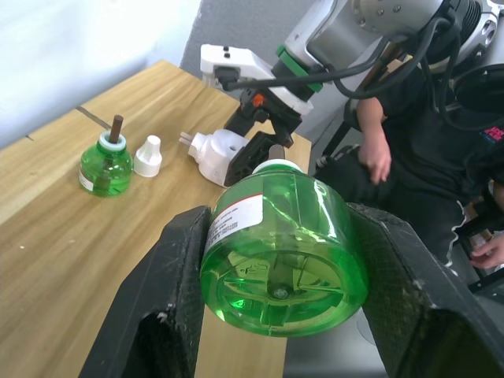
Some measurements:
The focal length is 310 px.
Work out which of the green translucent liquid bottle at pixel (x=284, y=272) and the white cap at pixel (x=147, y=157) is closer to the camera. green translucent liquid bottle
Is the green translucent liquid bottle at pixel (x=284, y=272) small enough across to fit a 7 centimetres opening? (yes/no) Yes.
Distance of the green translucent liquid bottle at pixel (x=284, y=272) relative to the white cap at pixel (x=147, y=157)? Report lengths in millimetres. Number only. 249
